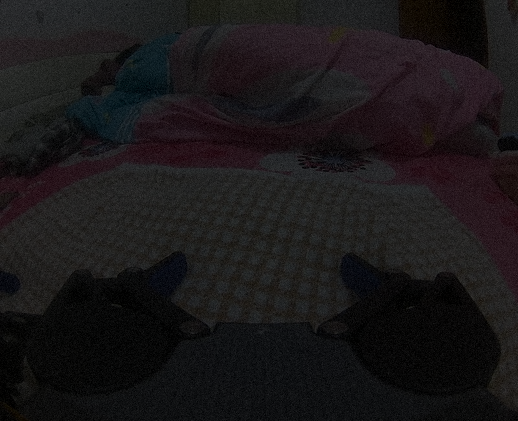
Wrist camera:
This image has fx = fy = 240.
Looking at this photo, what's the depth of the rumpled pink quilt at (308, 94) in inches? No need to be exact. 16 inches
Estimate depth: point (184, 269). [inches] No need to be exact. 5 inches
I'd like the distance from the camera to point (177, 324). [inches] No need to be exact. 2 inches
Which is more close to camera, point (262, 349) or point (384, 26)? point (262, 349)
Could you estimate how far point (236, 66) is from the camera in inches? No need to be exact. 17 inches
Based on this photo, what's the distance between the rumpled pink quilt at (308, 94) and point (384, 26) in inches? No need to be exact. 91 inches
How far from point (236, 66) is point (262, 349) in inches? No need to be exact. 20 inches
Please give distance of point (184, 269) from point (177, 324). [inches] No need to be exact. 3 inches
